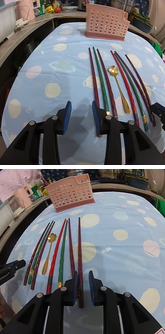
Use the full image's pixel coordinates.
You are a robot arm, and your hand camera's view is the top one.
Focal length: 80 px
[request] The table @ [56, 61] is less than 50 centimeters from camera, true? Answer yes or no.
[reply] Yes
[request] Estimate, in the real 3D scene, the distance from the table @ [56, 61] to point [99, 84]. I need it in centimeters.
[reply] Around 12.8 centimeters
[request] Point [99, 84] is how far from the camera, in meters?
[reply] Around 0.166 meters
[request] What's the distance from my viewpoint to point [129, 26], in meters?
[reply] Around 0.432 meters
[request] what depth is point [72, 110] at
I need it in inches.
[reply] Around 5.3 inches
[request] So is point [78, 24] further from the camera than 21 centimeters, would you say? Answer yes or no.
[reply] Yes
